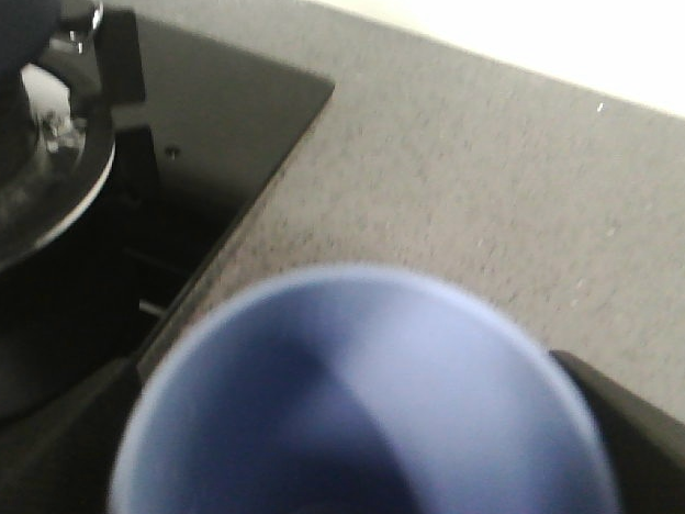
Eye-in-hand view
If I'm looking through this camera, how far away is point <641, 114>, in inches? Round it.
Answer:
Close to 15 in.
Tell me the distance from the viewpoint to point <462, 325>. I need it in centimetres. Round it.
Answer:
Point <462, 325> sits about 11 cm away.
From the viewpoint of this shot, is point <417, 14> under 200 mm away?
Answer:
No.
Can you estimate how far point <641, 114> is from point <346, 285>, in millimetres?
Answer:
It comes to 360 mm.
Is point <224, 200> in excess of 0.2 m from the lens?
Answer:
Yes.
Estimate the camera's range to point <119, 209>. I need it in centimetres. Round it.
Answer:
It's 26 cm away.
